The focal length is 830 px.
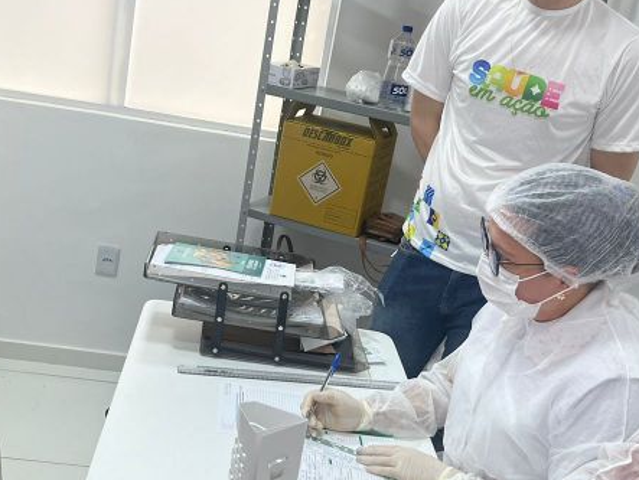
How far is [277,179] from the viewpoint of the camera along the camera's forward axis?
8.94 ft

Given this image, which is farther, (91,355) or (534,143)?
(91,355)

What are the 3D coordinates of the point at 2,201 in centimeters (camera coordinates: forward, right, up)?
(296, -114, 14)

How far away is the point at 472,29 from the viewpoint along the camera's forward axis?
6.92 ft

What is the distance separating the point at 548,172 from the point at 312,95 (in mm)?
1356

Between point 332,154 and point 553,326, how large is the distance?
1.37 meters

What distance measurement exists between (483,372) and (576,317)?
0.19m

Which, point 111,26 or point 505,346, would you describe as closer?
point 505,346

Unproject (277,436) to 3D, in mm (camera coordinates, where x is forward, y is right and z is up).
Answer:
(999, -51, -238)

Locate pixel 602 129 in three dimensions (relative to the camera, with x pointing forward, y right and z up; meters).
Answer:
(1.98, 0.66, 0.26)

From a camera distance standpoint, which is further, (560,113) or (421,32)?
(421,32)

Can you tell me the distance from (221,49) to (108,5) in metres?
0.42

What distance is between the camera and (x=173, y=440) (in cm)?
137

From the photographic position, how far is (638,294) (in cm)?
212

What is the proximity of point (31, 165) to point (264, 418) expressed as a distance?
86.3 inches

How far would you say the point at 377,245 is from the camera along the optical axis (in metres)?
2.69

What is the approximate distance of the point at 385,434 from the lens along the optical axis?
1.54 metres

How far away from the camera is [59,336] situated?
3122 mm

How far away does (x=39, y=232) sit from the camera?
3.00m

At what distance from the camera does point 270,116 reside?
10.1ft

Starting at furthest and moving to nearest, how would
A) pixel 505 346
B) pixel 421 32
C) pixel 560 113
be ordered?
1. pixel 421 32
2. pixel 560 113
3. pixel 505 346

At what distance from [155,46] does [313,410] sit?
1882mm

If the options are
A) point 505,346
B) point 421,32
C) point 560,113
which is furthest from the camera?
point 421,32
